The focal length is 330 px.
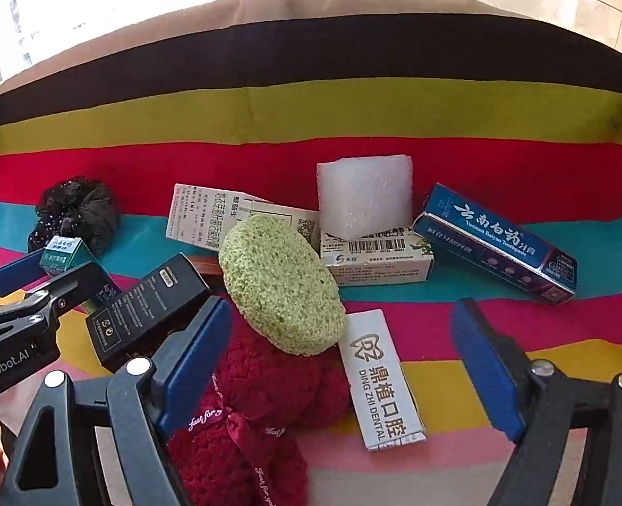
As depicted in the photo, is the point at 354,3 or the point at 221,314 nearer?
the point at 221,314

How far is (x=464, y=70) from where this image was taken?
0.547ft

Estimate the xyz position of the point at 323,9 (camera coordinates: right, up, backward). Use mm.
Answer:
(5, 150, -162)

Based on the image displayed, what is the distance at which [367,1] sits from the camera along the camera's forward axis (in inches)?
6.05

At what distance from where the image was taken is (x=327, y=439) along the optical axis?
5.86 inches

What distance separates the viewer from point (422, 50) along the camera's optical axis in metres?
0.165

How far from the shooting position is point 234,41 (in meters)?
0.186

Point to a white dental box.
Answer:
(383, 381)

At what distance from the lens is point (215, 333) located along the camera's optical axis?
99 mm

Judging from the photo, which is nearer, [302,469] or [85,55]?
[302,469]

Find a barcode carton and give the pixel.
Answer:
[378, 256]

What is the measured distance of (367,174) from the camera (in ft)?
0.661

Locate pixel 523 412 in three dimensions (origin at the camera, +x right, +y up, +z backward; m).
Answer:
(0.050, -0.040, -0.060)

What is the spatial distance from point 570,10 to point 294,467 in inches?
25.55

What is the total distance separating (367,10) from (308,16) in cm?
3.8

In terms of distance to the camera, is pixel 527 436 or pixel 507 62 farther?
pixel 507 62

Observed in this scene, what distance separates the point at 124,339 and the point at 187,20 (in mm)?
214

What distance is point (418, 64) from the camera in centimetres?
17.2

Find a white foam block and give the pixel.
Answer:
(365, 195)

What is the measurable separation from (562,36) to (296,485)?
29.6cm
